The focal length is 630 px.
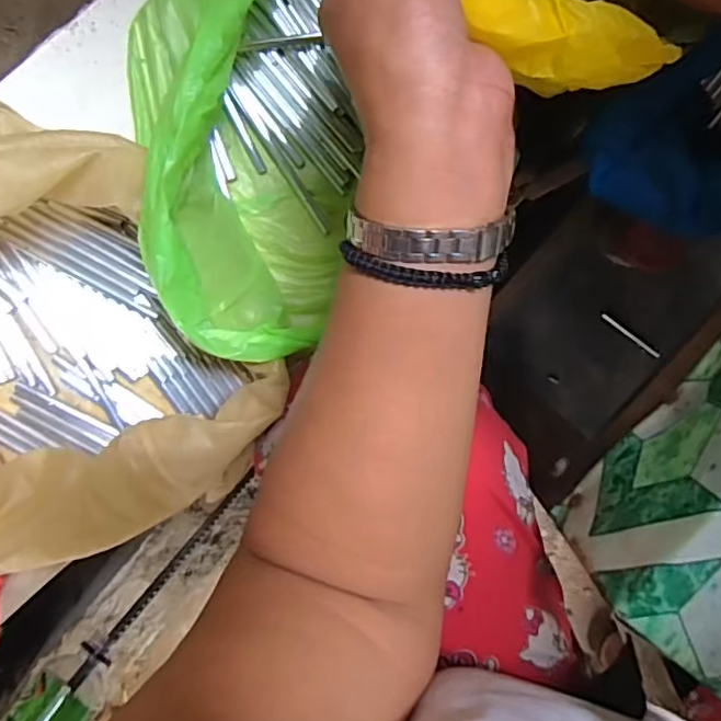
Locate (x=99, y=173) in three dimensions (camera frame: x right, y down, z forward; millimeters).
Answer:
(-137, -100, 315)

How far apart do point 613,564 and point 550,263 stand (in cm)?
52.6

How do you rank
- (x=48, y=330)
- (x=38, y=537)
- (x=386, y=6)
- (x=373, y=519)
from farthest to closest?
(x=48, y=330), (x=38, y=537), (x=373, y=519), (x=386, y=6)

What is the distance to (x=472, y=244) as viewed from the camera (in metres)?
0.232

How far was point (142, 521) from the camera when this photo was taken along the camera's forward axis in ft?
1.221

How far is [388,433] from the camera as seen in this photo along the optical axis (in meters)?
0.261

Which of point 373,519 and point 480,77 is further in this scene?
point 373,519

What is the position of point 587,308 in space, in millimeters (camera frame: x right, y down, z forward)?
(295, -75, 819)

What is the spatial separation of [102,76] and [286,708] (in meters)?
0.359

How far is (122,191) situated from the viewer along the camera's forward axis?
32.3cm

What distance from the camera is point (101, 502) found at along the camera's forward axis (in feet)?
1.181

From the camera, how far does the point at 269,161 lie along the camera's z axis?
1.293 ft

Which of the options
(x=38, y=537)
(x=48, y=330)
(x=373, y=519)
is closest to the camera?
(x=373, y=519)

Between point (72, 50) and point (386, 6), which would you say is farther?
point (72, 50)

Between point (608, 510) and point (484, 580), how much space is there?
7.8 cm

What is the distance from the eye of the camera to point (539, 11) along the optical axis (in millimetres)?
267

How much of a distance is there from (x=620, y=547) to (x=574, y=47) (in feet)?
0.811

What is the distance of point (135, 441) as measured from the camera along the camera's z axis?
0.367 meters

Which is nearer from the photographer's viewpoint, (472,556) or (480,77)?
(480,77)

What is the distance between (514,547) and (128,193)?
29.4cm

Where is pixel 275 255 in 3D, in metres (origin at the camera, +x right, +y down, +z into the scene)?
(-0.056, -0.072, 0.405)

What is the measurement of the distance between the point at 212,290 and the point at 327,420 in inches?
5.05

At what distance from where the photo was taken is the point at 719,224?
37.9 centimetres
